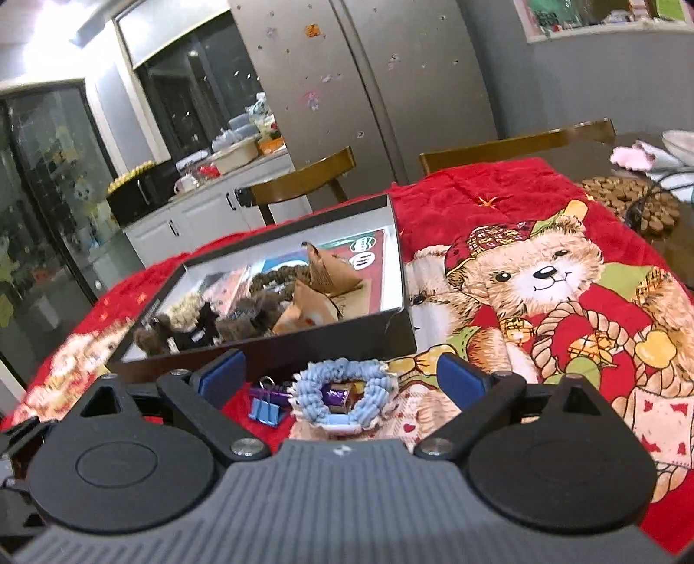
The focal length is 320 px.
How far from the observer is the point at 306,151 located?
1313mm

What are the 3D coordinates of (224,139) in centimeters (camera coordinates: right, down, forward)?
(-68.4, -77.6, 165.8)

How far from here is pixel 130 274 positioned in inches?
80.81

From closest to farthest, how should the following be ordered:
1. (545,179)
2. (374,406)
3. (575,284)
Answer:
(374,406) < (575,284) < (545,179)

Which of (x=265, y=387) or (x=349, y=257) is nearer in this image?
(x=265, y=387)

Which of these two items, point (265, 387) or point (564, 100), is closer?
point (265, 387)

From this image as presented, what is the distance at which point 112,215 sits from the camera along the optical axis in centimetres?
193.5

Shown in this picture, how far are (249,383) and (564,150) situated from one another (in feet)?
2.062

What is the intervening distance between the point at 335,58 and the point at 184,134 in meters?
1.483

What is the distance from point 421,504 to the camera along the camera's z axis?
1.60 inches

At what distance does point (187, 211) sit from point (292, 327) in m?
1.890

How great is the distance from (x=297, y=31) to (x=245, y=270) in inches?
46.18

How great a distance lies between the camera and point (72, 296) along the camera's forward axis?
1.490m

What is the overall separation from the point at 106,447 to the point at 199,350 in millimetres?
200

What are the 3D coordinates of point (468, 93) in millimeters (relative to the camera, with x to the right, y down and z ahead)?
(540, -784, 1161)

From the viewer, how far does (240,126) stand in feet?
6.137

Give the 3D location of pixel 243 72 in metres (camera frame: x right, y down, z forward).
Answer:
(-0.670, -1.366, 1.804)

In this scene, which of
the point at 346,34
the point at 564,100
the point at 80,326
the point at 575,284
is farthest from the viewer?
the point at 346,34

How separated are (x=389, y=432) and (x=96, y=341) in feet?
1.770

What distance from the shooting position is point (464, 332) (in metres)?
0.213

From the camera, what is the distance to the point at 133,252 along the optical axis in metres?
2.121

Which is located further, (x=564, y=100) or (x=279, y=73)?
(x=279, y=73)

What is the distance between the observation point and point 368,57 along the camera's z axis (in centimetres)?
110.5
